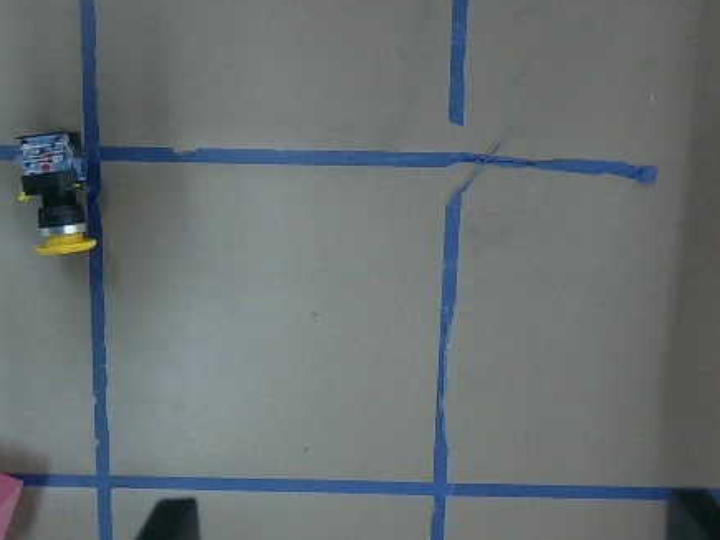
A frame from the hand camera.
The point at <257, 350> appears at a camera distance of 53.9 centimetres.
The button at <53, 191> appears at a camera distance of 48.7 centimetres.
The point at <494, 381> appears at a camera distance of 53.9 centimetres.
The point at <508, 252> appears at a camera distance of 52.1 centimetres.
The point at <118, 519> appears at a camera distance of 56.8 centimetres.
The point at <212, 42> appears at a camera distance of 49.8 centimetres.
